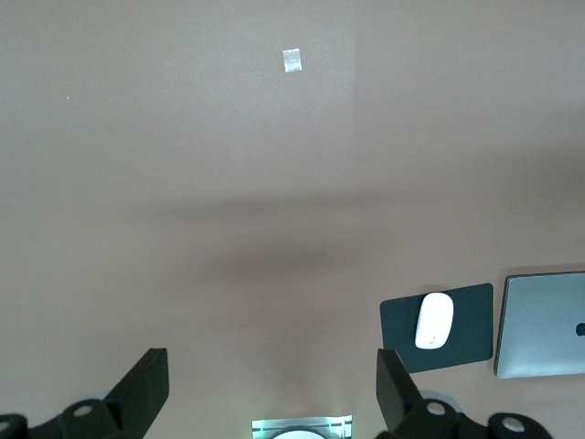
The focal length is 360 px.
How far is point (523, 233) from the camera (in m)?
0.606
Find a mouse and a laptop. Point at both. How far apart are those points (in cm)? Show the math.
Mouse: at (433, 320), depth ~ 62.2 cm
Laptop: at (544, 326), depth ~ 65.0 cm
Offset in the image plane ~ 21.8 cm
Depth offset = 65.0 - 62.2 = 2.8 cm
Straight-line distance = sqrt(offset in the image plane**2 + depth offset**2) = sqrt(21.8**2 + 2.8**2) = 22.0 cm
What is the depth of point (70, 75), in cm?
50.2
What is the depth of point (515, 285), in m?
0.624
